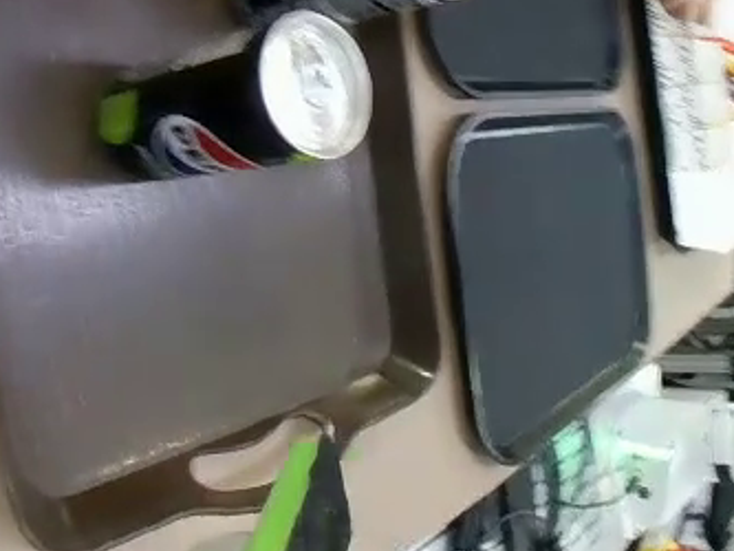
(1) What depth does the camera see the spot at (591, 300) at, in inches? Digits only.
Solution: 27.3
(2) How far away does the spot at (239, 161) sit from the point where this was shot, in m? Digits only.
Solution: 0.305
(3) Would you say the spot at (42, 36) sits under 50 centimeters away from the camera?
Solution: yes
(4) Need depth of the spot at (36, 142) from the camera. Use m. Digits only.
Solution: 0.336
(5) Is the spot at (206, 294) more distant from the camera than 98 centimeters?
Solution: no
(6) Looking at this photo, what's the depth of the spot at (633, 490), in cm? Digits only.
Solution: 107.9
